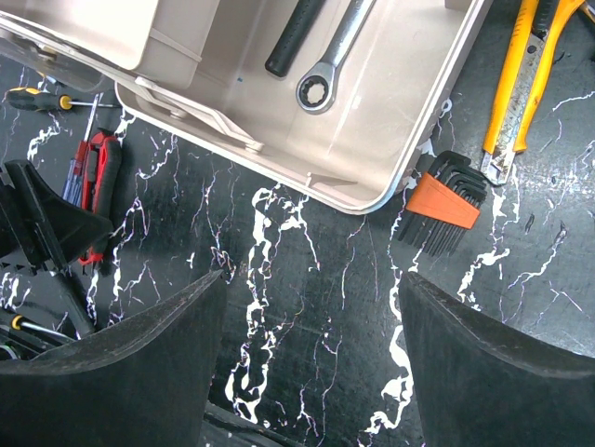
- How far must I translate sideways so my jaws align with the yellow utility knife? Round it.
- right by 6 inches
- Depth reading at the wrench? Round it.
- 13 inches
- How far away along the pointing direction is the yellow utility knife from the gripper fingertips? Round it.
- 7 inches
